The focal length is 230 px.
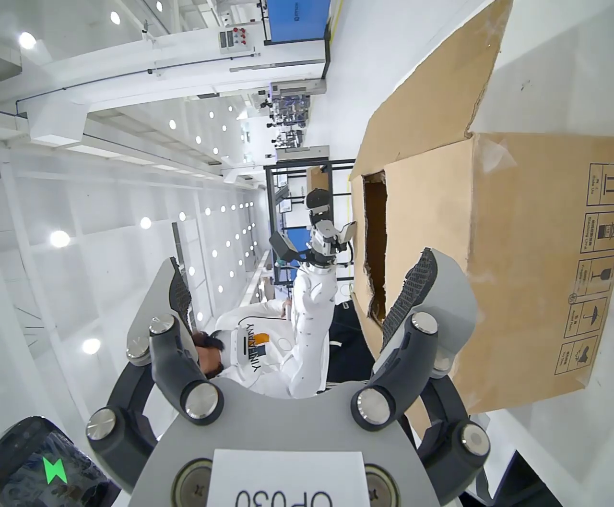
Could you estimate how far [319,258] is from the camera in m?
0.50

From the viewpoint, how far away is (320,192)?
486mm

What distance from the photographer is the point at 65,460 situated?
0.37m

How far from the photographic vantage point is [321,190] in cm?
48.7

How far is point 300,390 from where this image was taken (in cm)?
66.2

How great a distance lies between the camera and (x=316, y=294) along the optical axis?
55.2 centimetres

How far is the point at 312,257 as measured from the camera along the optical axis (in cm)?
51.4

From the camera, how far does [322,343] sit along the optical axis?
25.46 inches
